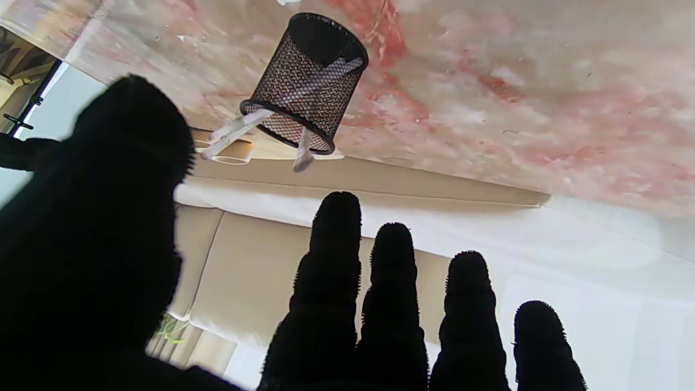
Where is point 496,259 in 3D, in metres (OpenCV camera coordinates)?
(0.205, 0.088, 0.475)

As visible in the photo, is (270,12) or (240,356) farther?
(240,356)

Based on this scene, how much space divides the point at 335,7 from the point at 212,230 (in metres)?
0.579

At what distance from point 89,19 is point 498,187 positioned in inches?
24.74

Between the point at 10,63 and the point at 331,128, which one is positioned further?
the point at 10,63

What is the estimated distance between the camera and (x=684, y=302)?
361 mm

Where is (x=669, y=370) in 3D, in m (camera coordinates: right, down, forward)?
(0.333, 0.182, 0.339)

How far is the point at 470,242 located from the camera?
0.502 meters

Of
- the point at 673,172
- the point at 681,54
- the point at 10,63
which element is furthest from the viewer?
the point at 10,63

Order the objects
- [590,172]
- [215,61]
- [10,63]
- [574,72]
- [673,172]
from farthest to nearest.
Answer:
[10,63] → [215,61] → [590,172] → [673,172] → [574,72]

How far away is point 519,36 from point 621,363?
0.361 metres

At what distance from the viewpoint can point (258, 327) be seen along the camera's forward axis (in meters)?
0.596

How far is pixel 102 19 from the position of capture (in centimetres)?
49.7

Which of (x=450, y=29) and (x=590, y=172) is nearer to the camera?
(x=450, y=29)

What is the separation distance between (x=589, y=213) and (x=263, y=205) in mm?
549

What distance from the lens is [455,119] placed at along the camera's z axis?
1.307 feet

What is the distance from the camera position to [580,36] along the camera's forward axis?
225mm

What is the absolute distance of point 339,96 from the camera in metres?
0.339

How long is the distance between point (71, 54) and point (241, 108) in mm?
615

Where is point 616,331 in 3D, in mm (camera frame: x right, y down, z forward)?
(303, 154, 376)

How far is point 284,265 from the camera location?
63.5 centimetres

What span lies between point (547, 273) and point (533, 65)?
286 mm

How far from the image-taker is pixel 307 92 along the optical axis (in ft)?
1.054
